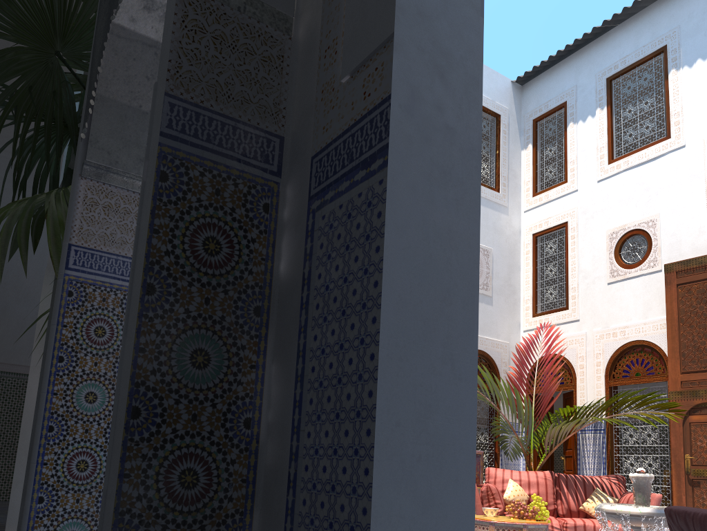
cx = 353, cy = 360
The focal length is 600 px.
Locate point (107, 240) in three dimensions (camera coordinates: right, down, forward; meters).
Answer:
(-0.88, -0.43, 2.16)

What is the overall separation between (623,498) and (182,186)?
4212mm

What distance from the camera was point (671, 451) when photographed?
5052 millimetres

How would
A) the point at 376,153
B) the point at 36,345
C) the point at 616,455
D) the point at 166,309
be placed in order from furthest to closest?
the point at 616,455, the point at 36,345, the point at 166,309, the point at 376,153

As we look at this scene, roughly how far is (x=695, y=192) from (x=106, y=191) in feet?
16.7

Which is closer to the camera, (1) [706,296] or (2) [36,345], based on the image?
(2) [36,345]

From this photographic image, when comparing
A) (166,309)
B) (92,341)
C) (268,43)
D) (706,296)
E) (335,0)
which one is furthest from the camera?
(706,296)

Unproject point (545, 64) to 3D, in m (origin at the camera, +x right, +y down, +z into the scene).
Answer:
(2.21, -3.41, 6.96)

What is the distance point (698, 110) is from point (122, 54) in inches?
205

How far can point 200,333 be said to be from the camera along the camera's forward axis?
3.87 feet

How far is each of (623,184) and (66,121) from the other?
497 cm

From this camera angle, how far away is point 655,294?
18.0ft

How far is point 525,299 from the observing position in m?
6.78

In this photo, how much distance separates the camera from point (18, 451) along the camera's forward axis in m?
3.85

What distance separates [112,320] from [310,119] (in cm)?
120

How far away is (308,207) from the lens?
3.90 ft

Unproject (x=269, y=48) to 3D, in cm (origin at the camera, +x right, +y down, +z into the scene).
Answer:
(-19, -70, 135)

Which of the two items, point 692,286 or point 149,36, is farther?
point 692,286

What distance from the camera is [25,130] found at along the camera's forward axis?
10.0 ft

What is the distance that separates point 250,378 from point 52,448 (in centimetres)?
111

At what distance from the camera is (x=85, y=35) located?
10.0 ft

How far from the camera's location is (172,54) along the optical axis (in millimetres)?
1216

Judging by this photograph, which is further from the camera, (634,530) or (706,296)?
(706,296)
